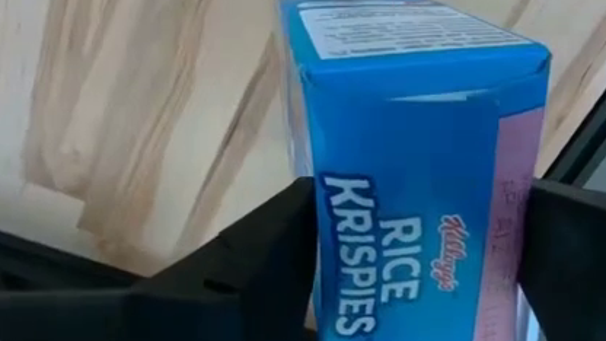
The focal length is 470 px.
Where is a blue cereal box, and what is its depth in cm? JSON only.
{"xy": [415, 83], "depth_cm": 7.2}
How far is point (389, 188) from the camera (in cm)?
7.8
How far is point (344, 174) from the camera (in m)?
0.08
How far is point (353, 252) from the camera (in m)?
0.08
